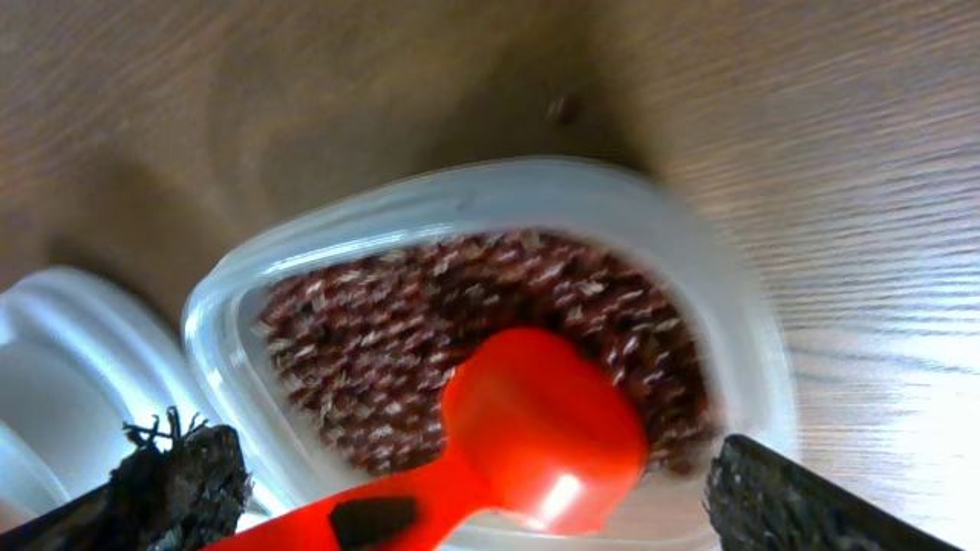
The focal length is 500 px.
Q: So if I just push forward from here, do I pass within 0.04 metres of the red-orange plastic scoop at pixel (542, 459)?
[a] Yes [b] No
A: [a]
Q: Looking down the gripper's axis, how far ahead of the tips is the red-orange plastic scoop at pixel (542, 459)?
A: 0.017 metres
